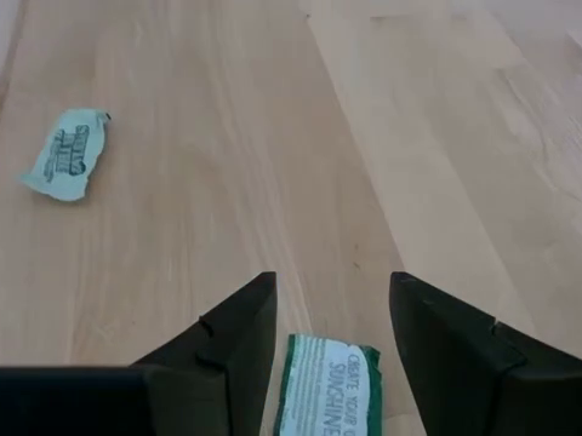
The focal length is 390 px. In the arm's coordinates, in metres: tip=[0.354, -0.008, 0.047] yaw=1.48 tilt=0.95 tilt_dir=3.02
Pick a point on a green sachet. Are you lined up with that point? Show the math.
Green sachet: at (327, 382)
Spot straight below the gripper: (317, 344)
Error right in the image ≈ 0.003 m
Error up in the image ≈ -0.014 m
Image right, in the arm's axes = (cos(yaw), sin(yaw)) = (cos(1.48), sin(1.48)) = (0.091, 0.996)
Image up, in the arm's axes = (-sin(yaw), cos(yaw)) = (-0.996, 0.091)
Move = error right × image right + error up × image up = 0.003 × (0.091, 0.996) + (-0.014) × (-0.996, 0.091) = (0.014, 0.002) m
Target = tip + move = (0.354, -0.008) + (0.014, 0.002) = (0.368, -0.006) m
Length of the move = √(0.014² + 0.002²) = 0.014 m
Lined up (within 0.02 m)? 0.014 < 0.02, so yes
